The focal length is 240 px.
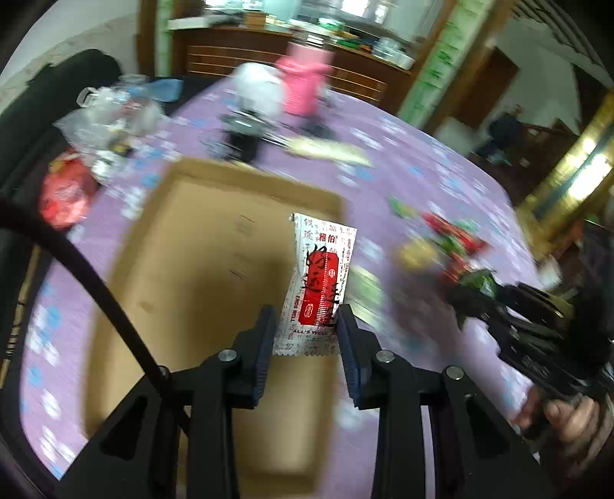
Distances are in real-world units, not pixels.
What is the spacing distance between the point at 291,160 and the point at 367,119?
0.258 m

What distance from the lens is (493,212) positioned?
1.418 ft

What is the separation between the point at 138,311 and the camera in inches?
6.86

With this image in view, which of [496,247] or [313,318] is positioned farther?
[496,247]

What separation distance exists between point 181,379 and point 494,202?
69.5 cm

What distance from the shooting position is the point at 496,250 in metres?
0.376

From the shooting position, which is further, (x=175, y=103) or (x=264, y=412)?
(x=175, y=103)

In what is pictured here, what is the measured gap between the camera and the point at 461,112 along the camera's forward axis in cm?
330.6

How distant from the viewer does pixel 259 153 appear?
0.981 ft

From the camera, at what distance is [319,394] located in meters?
0.184

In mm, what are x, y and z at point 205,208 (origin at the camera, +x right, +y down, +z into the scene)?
(-108, -49, 240)

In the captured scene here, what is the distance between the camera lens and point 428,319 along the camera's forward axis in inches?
10.00

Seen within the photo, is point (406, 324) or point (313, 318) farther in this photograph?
point (406, 324)

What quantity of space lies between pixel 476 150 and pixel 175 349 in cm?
355.5

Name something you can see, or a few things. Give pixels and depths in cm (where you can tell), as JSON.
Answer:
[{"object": "green packet", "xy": [479, 282], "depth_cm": 16.6}, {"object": "purple flowered cloth", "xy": [422, 169], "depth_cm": 42.1}, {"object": "pink bag", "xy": [302, 82], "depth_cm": 33.3}, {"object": "red bag", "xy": [65, 191]}, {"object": "shallow cardboard box", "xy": [184, 245], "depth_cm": 21.5}, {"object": "long pale packet", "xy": [329, 150], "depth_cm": 33.2}]

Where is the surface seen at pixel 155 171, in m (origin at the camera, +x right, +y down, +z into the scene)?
(-0.196, -0.107, 0.252)

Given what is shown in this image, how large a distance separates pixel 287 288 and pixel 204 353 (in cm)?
9.9

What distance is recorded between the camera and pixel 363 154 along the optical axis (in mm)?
378
